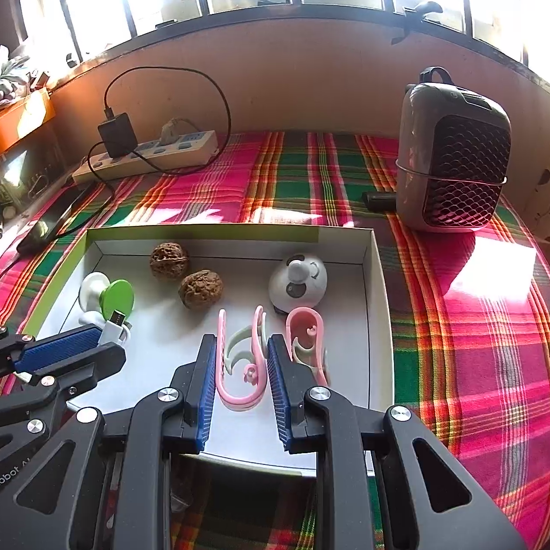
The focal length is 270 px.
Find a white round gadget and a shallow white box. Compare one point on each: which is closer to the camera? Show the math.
White round gadget: at (298, 281), depth ≈ 16.1 cm
Shallow white box: at (242, 253), depth ≈ 20.1 cm
Depths: 16.1 < 20.1
Answer: white round gadget
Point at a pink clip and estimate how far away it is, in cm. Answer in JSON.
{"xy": [254, 371], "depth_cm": 11.2}
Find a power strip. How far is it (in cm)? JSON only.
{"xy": [194, 149], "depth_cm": 32.5}
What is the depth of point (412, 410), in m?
0.116
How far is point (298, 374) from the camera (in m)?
0.090
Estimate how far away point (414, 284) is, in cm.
17.0
